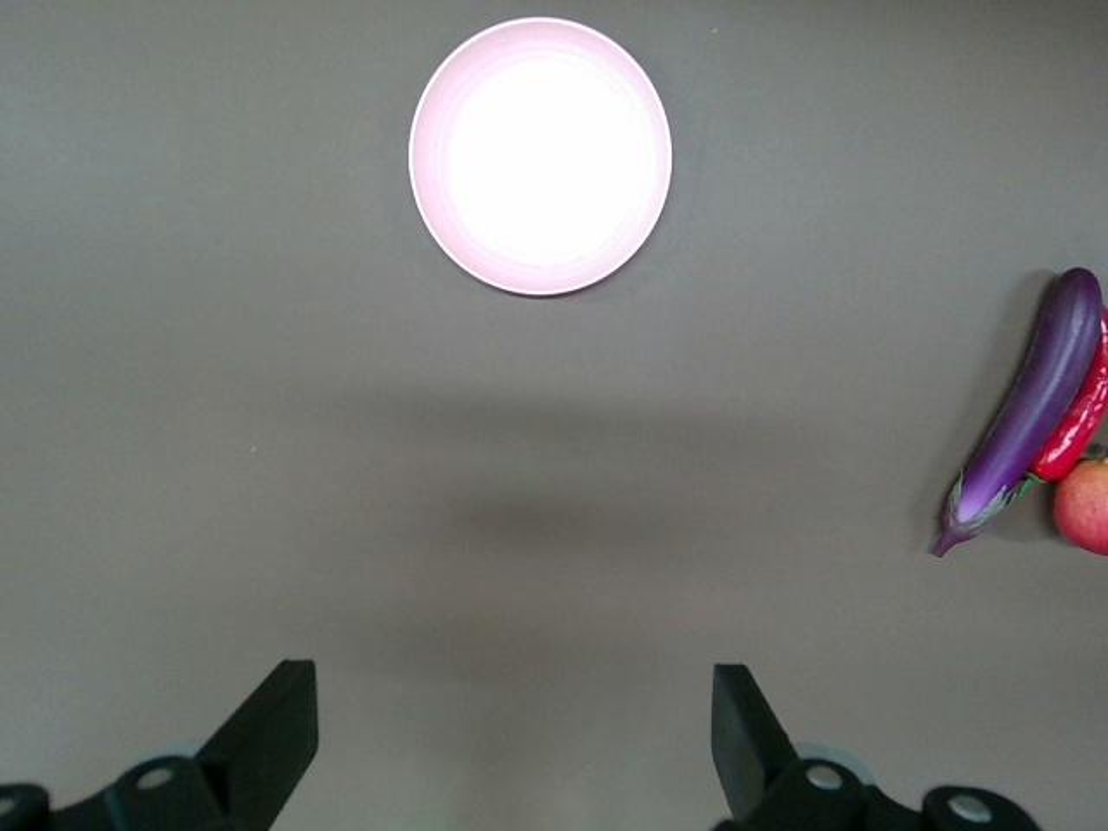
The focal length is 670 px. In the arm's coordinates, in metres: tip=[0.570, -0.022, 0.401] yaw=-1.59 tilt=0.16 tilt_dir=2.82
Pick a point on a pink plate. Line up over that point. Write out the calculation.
Pink plate: pixel (541, 151)
Going straight down, the gripper lands at: (570, 381)
Offset right in the picture ≈ -0.019 m
Offset up in the picture ≈ 0.181 m
Picture right, in the arm's axes = (cos(yaw), sin(yaw)) = (cos(-1.59), sin(-1.59)) = (-0.019, -1.000)
Picture up, in the arm's axes = (-sin(yaw), cos(yaw)) = (1.000, -0.019)
Move = offset right · picture right + offset up · picture up = -0.019 · (-0.019, -1.000) + 0.181 · (1.000, -0.019) = (0.181, 0.016) m
New position = tip + move = (0.570, -0.022) + (0.181, 0.016) = (0.751, -0.006) m
Distance to move = √(0.181² + 0.016²) = 0.182 m
Lined up before moving (within 0.02 m)? 0.182 ≥ 0.02, so no
